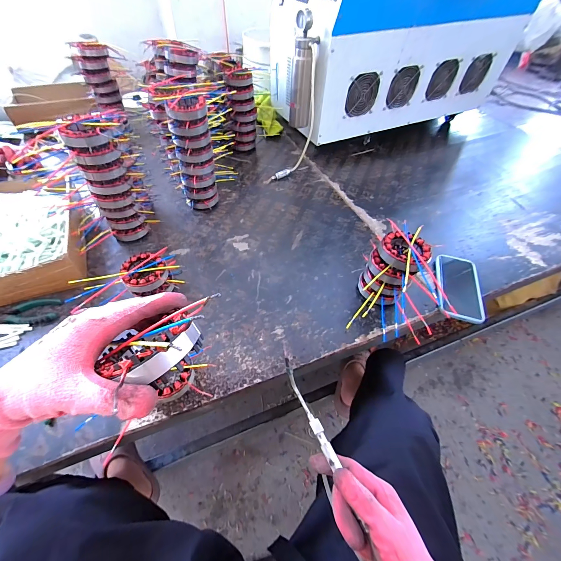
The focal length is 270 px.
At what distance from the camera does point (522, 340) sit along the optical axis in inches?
45.29

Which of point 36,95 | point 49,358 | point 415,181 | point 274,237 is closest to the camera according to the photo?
point 49,358

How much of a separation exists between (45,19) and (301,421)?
2.190m

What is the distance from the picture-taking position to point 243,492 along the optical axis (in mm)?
810

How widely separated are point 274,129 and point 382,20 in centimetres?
41.8

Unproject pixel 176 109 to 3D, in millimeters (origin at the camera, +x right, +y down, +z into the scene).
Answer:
(-216, -353, 552)

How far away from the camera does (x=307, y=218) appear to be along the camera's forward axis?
2.465ft

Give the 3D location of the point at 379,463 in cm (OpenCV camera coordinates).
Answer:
(13.6, 25.3, 39.0)

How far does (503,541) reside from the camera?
0.774m

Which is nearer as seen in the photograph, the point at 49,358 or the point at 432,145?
the point at 49,358

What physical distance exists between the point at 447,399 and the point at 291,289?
79.1 cm

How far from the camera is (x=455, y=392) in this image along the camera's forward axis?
100.9 centimetres

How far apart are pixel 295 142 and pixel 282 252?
0.529 m

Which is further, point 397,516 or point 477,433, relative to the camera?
point 477,433

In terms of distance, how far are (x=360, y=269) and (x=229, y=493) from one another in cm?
75.5

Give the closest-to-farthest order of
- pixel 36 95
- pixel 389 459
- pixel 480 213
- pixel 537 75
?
pixel 389 459
pixel 480 213
pixel 36 95
pixel 537 75

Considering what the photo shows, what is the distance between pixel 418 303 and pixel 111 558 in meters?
0.619

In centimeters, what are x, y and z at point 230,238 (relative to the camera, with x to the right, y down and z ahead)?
(-12.8, -10.5, 68.2)

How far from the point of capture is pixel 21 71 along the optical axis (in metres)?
1.029

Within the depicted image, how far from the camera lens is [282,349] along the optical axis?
505 mm

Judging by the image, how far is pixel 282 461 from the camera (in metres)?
0.863

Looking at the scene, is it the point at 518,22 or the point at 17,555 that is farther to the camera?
the point at 518,22

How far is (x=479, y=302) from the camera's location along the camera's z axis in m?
0.579
